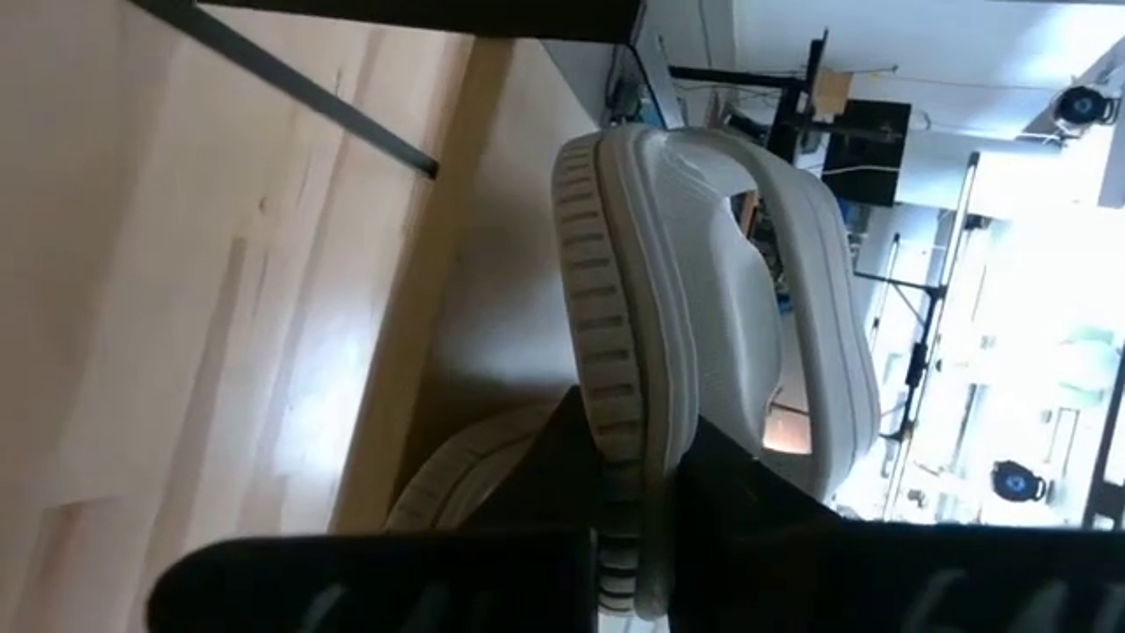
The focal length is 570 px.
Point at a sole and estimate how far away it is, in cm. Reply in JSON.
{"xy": [626, 308], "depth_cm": 9.0}
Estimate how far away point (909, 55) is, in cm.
439.9
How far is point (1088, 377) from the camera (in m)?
3.31
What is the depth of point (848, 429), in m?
0.11
